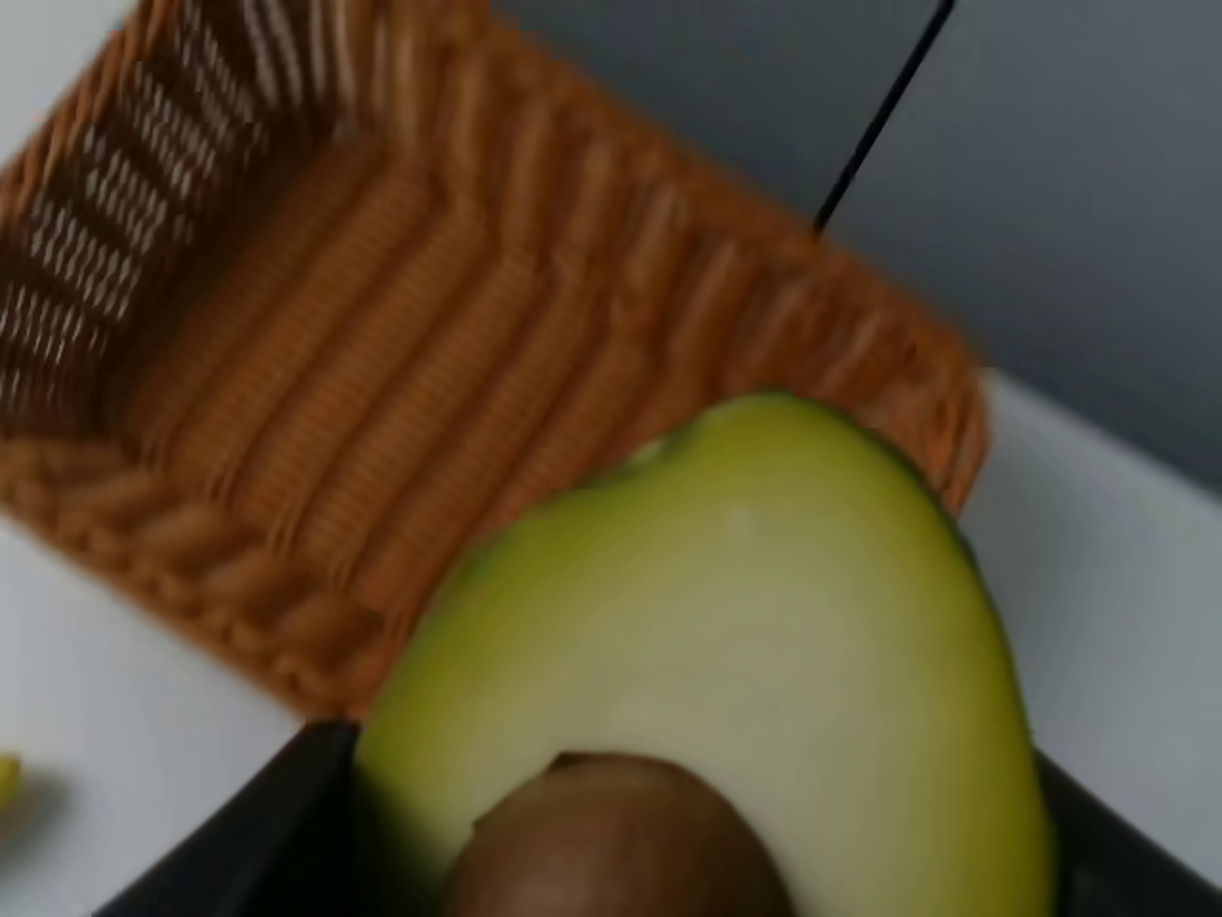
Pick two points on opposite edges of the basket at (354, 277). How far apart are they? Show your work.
Physical size ≈ 22.3 cm
Opposite edges: (254, 677), (633, 114)
Size in the image = sqrt((633 - 254)^2 + (677 - 114)^2) = 679 px
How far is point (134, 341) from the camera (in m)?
0.433
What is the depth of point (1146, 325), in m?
0.550
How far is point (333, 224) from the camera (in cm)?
45.5
